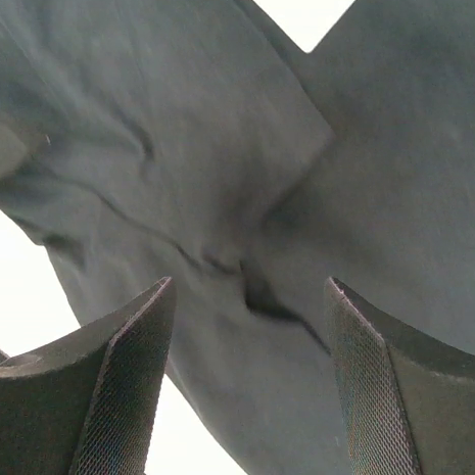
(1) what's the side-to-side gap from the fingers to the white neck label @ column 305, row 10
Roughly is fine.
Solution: right 0.02 m
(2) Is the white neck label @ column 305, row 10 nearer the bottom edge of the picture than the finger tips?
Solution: no
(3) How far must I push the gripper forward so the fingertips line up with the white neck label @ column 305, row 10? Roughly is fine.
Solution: 0.09 m
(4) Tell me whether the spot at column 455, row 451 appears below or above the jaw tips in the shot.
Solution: below
